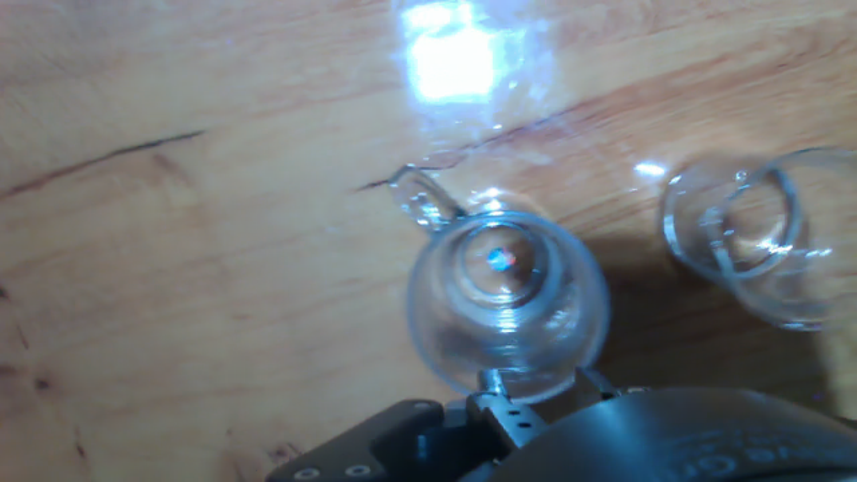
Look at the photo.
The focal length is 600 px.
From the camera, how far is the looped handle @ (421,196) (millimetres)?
401 mm

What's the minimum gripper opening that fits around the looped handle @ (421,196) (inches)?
1.1 in

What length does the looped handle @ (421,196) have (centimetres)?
4.8 cm

